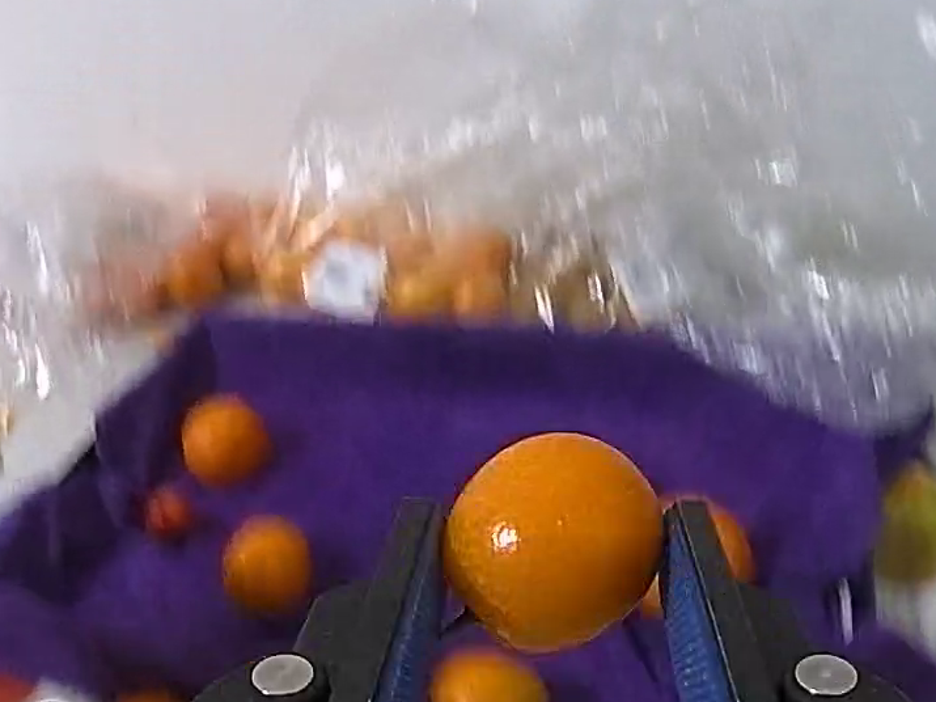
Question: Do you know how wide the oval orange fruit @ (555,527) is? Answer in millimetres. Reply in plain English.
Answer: The estimated width of the oval orange fruit @ (555,527) is 31 millimetres.

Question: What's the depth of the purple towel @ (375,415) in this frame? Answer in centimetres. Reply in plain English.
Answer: Along the camera's viewing axis, the purple towel @ (375,415) is 37.7 centimetres out.

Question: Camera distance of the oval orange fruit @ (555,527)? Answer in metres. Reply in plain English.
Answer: From where the picture was taken, the oval orange fruit @ (555,527) is about 0.107 metres away.

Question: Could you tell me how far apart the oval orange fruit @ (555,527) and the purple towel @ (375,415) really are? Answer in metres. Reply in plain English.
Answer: In the real scene, the oval orange fruit @ (555,527) and the purple towel @ (375,415) are separated by 0.283 metres, point to point.

